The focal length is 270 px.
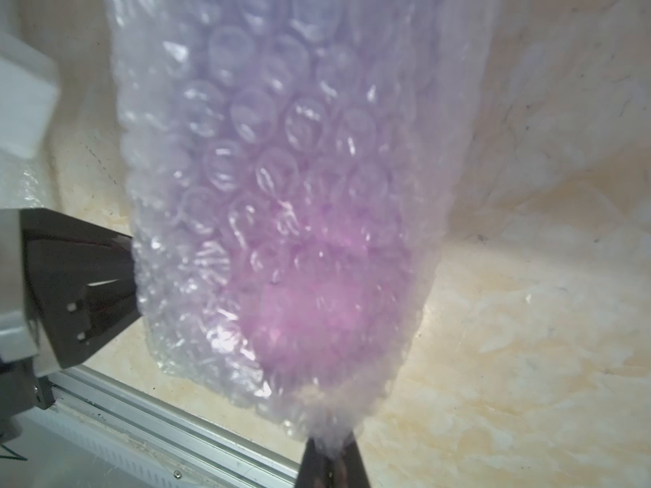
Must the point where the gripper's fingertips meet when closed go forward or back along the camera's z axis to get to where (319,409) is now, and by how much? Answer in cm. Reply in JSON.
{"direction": "back", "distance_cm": 1.8}

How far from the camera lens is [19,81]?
87mm

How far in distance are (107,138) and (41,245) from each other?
0.13m

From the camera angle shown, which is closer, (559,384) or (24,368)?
(24,368)

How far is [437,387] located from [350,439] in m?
0.12

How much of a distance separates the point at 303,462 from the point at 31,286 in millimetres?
123

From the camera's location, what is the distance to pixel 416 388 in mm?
180

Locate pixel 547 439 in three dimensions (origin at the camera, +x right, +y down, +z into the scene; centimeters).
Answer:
(13.5, 11.0, 15.8)

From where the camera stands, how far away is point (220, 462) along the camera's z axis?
0.28m

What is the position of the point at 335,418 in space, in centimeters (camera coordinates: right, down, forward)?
(0.3, 4.9, 8.0)

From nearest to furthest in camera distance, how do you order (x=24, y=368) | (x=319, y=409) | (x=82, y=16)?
(x=319, y=409), (x=24, y=368), (x=82, y=16)

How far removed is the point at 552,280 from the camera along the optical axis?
0.14 meters

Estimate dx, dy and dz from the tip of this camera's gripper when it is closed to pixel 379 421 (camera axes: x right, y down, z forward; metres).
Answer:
(0.037, 0.069, 0.104)

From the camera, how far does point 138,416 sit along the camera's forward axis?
1.015 ft

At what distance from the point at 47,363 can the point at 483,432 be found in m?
0.24

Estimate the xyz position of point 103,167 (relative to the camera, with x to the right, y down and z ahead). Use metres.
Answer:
(-0.174, -0.056, 0.222)

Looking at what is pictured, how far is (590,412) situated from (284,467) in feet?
0.78

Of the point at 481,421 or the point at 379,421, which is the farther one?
the point at 379,421

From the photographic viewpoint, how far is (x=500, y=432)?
0.17 m

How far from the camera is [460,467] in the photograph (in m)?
0.18

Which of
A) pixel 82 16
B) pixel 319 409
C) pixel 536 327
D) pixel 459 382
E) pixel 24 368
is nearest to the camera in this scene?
pixel 319 409

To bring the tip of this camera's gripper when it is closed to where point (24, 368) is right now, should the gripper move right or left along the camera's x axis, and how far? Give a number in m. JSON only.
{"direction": "left", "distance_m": 0.132}

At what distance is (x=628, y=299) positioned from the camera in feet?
0.41

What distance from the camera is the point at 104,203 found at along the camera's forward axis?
23.2 cm

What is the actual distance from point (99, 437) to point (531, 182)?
20.07 inches

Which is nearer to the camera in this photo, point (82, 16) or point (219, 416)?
point (82, 16)

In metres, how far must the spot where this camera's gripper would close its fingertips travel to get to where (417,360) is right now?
0.10
